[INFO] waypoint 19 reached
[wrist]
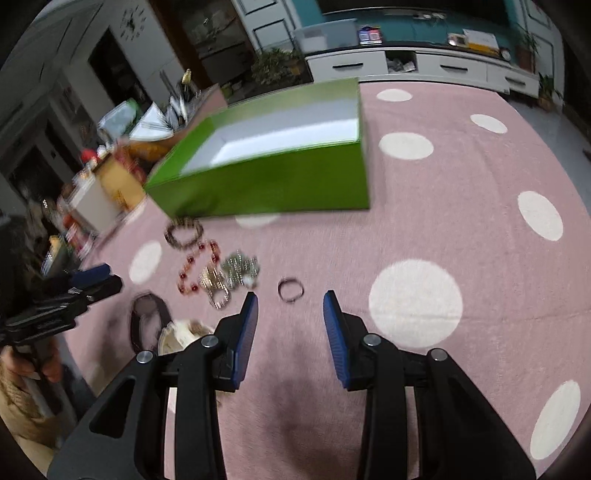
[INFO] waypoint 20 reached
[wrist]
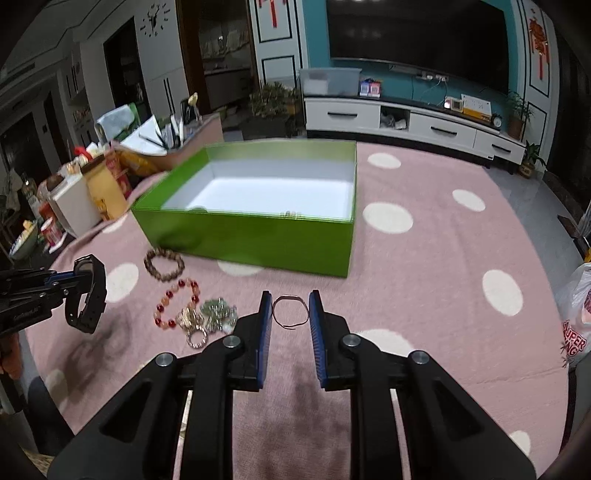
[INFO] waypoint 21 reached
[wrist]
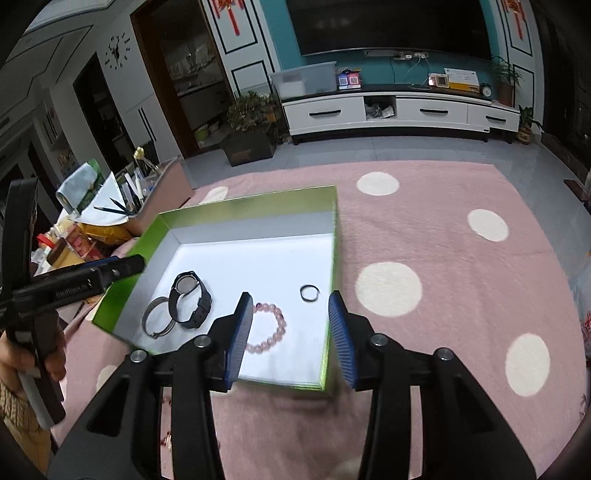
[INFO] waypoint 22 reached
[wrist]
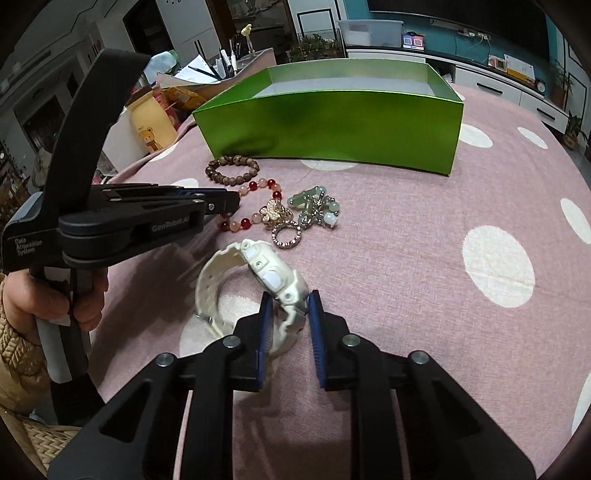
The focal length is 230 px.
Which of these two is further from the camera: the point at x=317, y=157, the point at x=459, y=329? point at x=317, y=157
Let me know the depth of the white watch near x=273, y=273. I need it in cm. 10.4
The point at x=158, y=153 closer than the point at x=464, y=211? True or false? False
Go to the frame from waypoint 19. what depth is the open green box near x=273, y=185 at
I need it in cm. 20.4
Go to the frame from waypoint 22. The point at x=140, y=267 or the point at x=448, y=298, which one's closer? point at x=448, y=298
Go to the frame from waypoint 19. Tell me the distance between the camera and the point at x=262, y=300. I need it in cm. 18.4
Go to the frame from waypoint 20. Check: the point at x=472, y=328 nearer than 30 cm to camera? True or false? True
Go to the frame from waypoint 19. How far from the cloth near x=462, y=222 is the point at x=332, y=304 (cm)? 15.1
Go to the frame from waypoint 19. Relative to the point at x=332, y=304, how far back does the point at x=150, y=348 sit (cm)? 7.8
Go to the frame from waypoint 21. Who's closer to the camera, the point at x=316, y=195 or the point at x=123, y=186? point at x=316, y=195
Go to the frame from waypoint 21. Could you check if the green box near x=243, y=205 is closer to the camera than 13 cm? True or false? False
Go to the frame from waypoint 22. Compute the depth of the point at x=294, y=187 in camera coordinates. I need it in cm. 20.2
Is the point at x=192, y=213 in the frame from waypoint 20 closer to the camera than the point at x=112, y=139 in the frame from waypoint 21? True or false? True
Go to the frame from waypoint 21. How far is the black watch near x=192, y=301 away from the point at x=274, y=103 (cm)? 182.6
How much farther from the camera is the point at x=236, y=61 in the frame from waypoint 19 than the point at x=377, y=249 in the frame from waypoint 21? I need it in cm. 240.7
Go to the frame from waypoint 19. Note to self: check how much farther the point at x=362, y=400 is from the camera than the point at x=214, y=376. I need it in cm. 5.0
